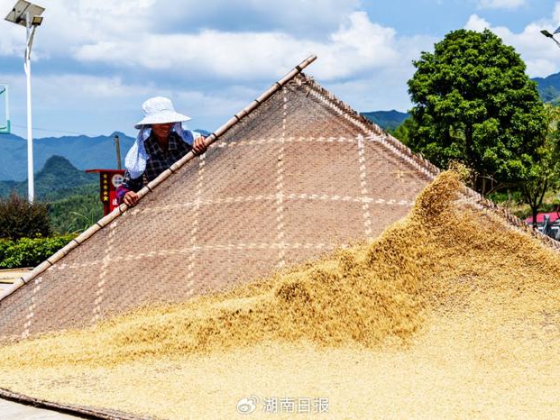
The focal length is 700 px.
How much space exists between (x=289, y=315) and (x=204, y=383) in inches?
34.1

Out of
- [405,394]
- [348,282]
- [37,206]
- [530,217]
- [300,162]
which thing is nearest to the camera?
[405,394]

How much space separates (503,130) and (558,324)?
2176 centimetres

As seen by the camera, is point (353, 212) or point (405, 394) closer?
point (405, 394)

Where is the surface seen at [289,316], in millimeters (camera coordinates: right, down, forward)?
(65, 704, 4586)

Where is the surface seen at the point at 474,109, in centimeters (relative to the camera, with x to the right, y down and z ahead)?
(686, -354, 2450)

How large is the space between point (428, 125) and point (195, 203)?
21.1 meters

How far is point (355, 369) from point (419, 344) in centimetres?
51

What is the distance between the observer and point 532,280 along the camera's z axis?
180 inches

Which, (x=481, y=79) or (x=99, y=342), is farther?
(x=481, y=79)

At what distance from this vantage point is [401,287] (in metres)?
4.59

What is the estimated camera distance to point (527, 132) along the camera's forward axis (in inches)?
980

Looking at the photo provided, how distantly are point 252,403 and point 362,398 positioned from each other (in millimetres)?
562

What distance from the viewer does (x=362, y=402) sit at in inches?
138

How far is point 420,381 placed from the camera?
3829 millimetres

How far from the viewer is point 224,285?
5201 mm

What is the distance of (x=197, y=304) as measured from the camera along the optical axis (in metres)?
5.12

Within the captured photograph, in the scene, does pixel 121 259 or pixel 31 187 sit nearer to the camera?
pixel 121 259

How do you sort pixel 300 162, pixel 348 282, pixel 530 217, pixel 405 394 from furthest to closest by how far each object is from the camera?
pixel 530 217
pixel 300 162
pixel 348 282
pixel 405 394

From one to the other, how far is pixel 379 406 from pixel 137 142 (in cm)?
338

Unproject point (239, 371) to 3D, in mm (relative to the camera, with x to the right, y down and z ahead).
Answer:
(-241, 962, 4142)

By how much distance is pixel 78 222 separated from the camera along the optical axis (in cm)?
3958

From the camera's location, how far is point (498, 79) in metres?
24.9
